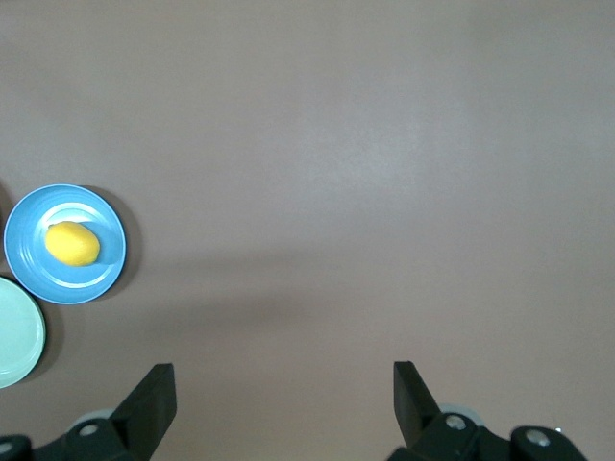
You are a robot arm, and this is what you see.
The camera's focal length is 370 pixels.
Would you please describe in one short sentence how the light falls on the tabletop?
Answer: The light is soft, with a faint bright sheen towards the upper right of the surface.
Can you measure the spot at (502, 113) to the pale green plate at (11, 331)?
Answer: About 903 mm
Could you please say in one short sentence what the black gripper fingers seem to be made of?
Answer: They seem to be made of black plastic or dark-coated metal, with metal screws.
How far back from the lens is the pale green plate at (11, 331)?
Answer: About 633 mm
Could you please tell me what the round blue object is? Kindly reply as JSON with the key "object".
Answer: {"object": "plate"}
